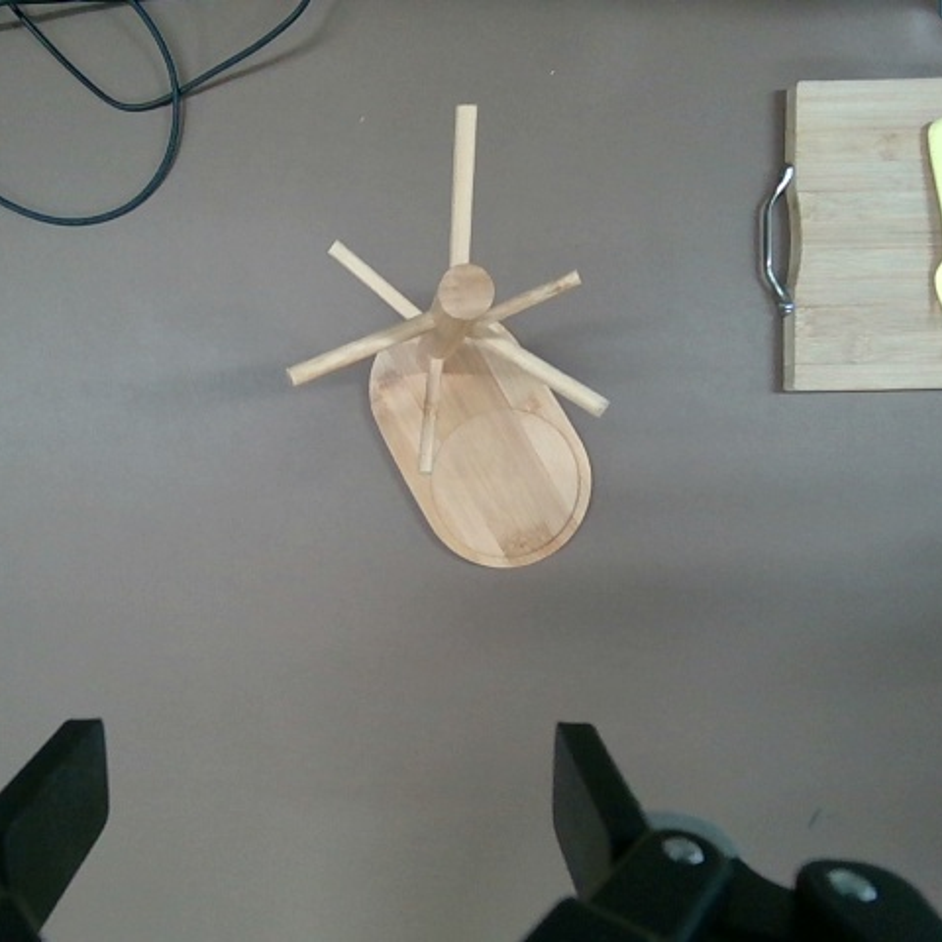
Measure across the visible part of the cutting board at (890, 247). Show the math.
Physical size ≈ 23.7 cm
Edge pixels: (890, 81), (890, 387)
Size in pixels = 387 - 81 = 306 px
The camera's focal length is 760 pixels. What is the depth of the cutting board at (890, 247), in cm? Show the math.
Distance from the camera = focal length × physical size / size in pixels = 760 × 23.7 / 306 = 58.9 cm
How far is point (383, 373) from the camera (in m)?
0.607
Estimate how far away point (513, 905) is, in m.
0.643
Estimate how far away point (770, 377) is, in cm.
61.6
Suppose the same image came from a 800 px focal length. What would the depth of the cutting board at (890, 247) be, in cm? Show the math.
Distance from the camera = focal length × physical size / size in pixels = 800 × 23.7 / 306 = 62.0 cm
